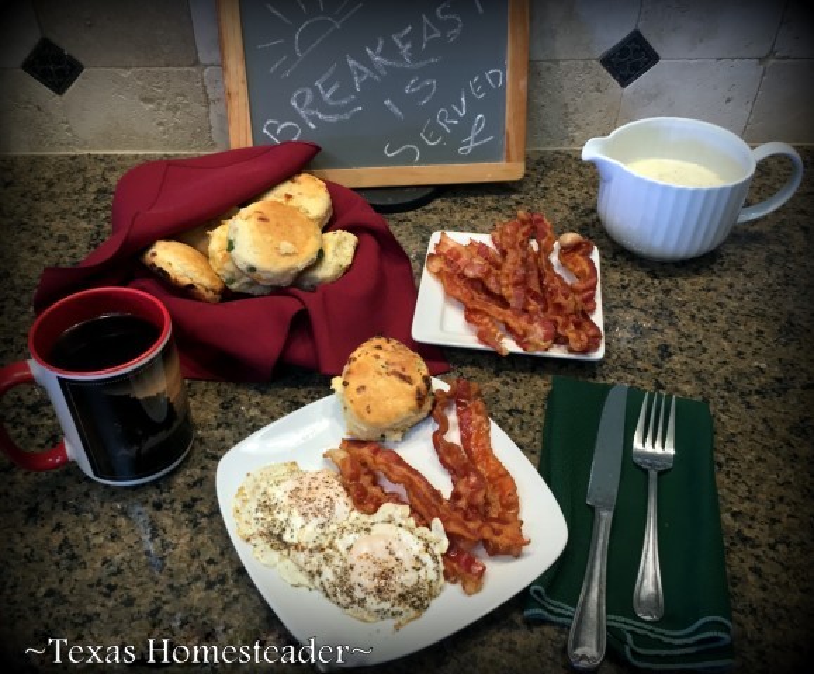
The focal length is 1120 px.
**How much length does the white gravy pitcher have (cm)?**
My estimate is 19.2 centimeters.

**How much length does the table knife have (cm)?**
My estimate is 21.2 centimeters.

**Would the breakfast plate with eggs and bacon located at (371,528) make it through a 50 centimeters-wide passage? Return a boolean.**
True

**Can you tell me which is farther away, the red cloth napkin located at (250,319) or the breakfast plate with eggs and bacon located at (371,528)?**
The red cloth napkin lies farther out.

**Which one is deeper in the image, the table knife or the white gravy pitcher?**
The white gravy pitcher, I'd say.

